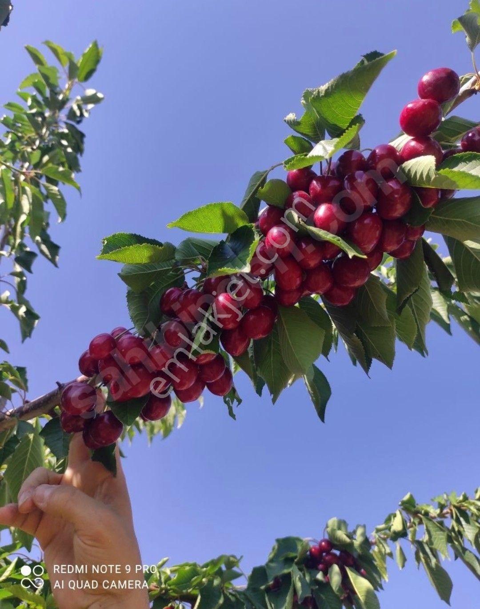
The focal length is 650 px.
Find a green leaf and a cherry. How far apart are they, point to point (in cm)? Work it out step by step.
Green leaf: at (346, 93), depth ≈ 39.6 cm
Cherry: at (394, 200), depth ≈ 39.5 cm
Offset across the image ≈ 7.1 cm
Depth offset = 39.6 - 39.5 = 0.1 cm
Total distance = √(offset across the image² + depth offset²) = √(7.1² + 0.1²) = 7.1 cm
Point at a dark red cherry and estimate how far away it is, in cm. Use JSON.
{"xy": [439, 85], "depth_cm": 42.0}
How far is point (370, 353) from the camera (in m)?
0.463
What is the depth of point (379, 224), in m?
0.397
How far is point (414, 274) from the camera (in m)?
0.436
